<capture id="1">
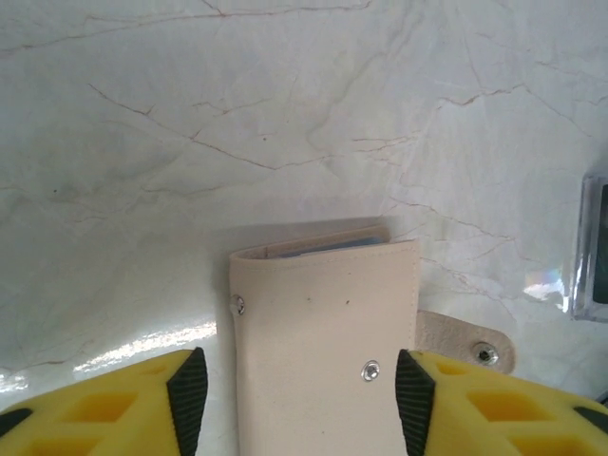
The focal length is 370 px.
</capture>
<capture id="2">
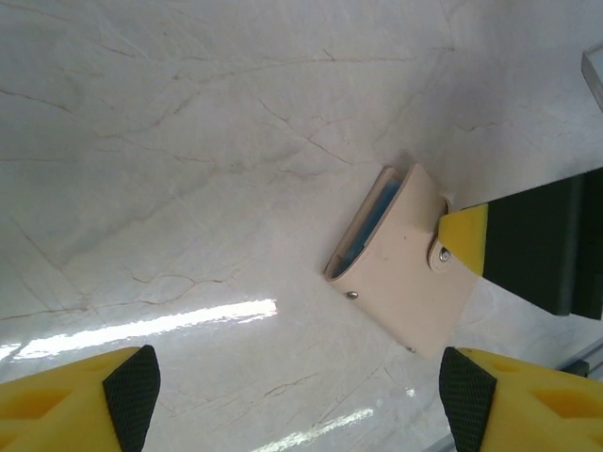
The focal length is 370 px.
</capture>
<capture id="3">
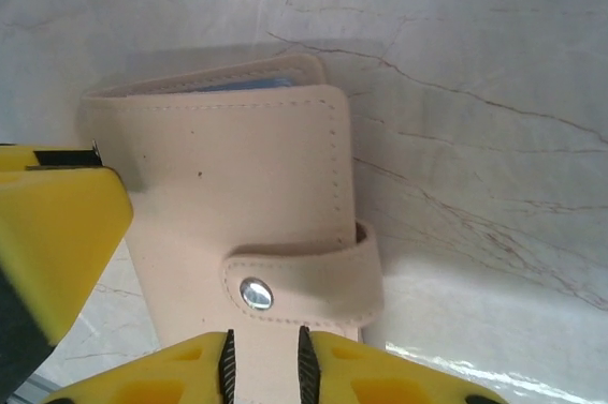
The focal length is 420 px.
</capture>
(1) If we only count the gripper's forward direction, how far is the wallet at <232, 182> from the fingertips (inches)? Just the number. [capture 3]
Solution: 1.1
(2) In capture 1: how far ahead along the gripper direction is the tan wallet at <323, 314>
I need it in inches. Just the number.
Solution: 1.5
